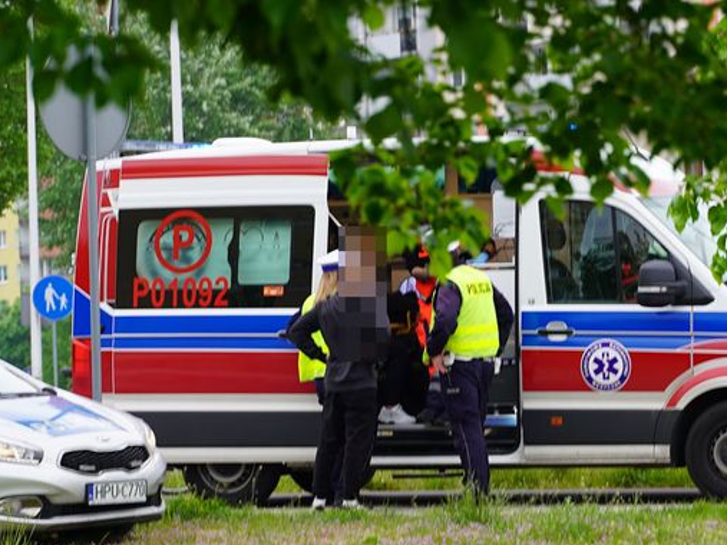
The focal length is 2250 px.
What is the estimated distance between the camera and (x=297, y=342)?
16.5 m

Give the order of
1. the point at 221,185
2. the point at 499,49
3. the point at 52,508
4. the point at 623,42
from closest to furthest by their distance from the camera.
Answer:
the point at 499,49 → the point at 623,42 → the point at 52,508 → the point at 221,185

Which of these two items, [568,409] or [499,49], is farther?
[568,409]

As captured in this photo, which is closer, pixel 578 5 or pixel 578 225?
pixel 578 5

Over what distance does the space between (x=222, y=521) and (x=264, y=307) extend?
201 cm

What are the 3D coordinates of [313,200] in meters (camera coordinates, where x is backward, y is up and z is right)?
(-17.21, 0.55, -0.38)

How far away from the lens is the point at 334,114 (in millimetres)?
3490

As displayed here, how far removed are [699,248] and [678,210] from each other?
8797 millimetres

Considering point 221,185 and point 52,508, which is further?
point 221,185

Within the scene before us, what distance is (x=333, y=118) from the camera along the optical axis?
3594mm

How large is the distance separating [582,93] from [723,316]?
12676 mm

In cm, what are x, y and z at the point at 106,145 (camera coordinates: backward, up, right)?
(-1529, 86, -174)

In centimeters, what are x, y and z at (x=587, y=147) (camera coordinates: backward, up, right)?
(-423, 24, 42)

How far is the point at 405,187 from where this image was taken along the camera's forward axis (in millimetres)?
5105

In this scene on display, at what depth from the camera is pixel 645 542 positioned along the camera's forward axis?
12.9 metres

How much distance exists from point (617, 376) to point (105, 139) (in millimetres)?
4249

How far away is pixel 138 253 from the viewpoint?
17.6 meters

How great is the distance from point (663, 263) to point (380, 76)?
42.8 ft

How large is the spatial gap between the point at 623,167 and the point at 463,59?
1213 mm

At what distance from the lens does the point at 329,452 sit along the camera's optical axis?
654 inches

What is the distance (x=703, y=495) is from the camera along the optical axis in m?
16.8

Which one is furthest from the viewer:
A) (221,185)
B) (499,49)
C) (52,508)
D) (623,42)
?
(221,185)

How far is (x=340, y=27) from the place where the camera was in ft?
10.9
